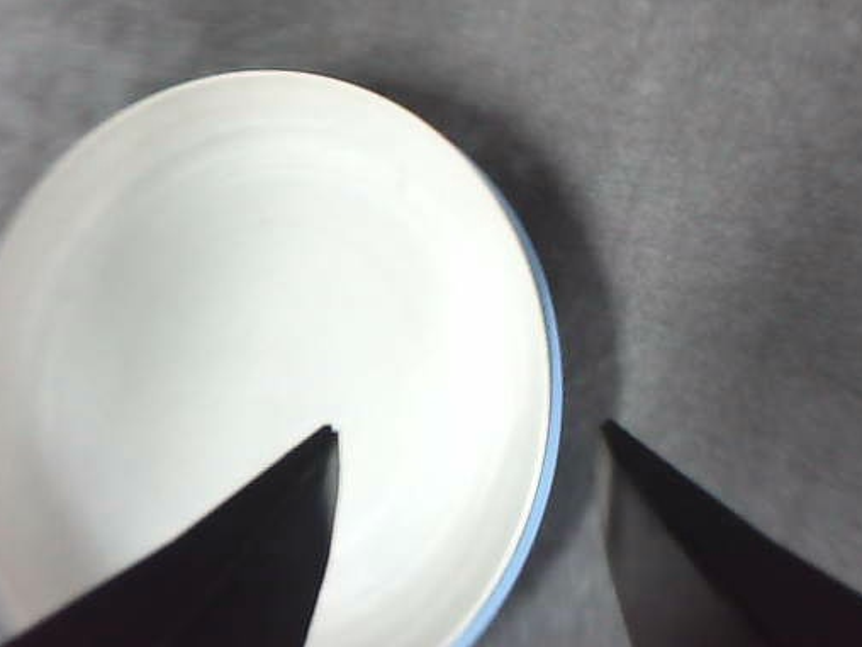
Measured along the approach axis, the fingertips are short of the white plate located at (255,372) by thirteen centimetres.
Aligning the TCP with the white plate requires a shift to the left.
